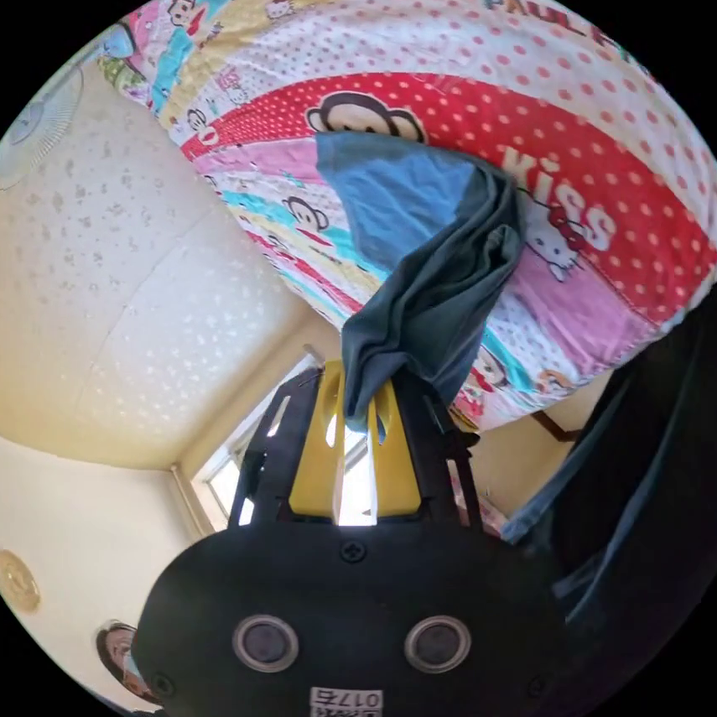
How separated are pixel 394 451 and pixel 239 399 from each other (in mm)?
1969

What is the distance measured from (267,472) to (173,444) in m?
2.176

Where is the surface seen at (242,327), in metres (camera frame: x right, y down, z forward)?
(-0.772, -0.214, 1.458)

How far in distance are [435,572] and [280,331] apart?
5.965 ft

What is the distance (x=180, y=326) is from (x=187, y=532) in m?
1.575

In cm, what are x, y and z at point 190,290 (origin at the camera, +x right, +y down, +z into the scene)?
(-89.1, -37.4, 104.3)

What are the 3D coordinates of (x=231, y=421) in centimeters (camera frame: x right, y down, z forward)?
(-103.7, 50.2, 170.3)

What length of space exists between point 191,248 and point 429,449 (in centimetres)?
132.3

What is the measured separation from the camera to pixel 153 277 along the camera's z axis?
843mm

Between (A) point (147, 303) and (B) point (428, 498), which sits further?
(A) point (147, 303)

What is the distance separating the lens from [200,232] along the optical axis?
2.948ft

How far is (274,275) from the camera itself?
138.1cm

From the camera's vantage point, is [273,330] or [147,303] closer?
[147,303]

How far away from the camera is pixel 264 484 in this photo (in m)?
0.061

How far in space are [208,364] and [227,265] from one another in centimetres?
69.0

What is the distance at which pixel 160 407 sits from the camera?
1.253 m

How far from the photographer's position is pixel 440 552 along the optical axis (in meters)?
0.041

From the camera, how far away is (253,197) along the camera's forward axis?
1.938ft

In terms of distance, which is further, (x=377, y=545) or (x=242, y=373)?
(x=242, y=373)

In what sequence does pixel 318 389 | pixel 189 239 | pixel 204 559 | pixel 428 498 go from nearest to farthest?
pixel 204 559 < pixel 428 498 < pixel 318 389 < pixel 189 239

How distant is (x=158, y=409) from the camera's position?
1240mm

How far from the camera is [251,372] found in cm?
176.5

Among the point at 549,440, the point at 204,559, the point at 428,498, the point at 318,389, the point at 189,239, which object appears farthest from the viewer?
the point at 549,440
